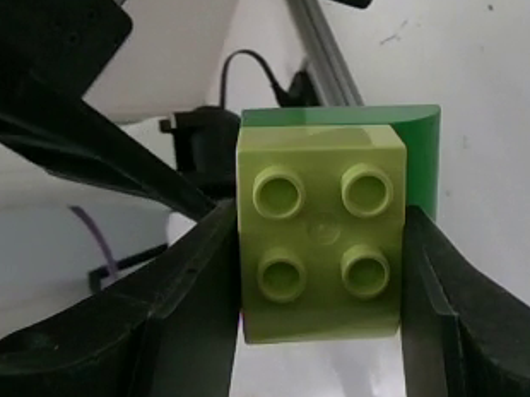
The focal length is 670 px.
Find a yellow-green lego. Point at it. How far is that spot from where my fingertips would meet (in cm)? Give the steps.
Where the fingertips would meet: pixel (322, 216), depth: about 14.9 cm
Yellow-green lego: pixel (320, 187), depth: about 12.5 cm
Forward = object depth - fingertip depth = 12.5 - 14.9 = -2.4 cm
Right of the fingertips: about 0.1 cm
Down from the fingertips: about -0.9 cm
Total distance = sqrt(forward^2 + right^2 + down^2) = sqrt((-2.4)^2 + 0.1^2 + (-0.9)^2) = 2.6 cm
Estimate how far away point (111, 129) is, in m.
0.182
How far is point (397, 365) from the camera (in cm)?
51.9
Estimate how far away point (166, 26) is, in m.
0.834
